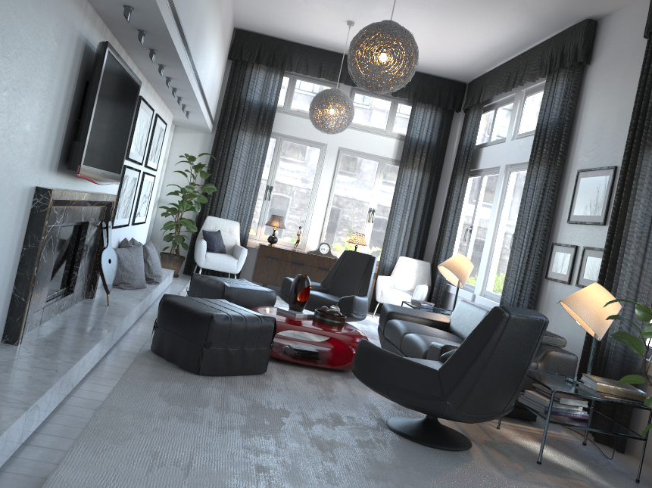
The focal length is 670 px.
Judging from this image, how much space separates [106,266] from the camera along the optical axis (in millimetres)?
4670

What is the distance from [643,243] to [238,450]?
3.02m

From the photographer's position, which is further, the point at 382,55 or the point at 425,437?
the point at 382,55

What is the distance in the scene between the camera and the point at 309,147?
8965mm

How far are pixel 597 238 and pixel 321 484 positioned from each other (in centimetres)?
346

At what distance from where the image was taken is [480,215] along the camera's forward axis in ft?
26.5

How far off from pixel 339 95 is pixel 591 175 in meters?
2.89

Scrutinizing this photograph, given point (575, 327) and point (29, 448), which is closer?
point (29, 448)

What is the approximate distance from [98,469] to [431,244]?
721cm

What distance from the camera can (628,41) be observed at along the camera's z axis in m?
5.35

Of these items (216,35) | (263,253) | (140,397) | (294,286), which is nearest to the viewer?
(140,397)

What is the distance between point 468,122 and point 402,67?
4013mm

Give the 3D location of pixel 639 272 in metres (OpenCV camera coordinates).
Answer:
(2.05, 0.18, 4.45)

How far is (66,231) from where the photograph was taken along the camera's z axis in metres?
3.98

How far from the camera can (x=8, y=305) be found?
10.4ft

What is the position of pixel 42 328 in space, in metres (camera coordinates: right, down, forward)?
(-1.54, 0.46, 3.64)

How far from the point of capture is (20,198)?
299 centimetres

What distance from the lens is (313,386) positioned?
4.30m

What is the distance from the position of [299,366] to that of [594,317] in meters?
1.98

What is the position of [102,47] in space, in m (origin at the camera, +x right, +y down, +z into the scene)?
(-1.17, -1.03, 3.43)

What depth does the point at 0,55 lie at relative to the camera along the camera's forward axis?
2.40 meters

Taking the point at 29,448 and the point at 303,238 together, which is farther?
the point at 303,238

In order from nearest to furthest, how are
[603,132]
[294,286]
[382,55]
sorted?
[382,55], [294,286], [603,132]
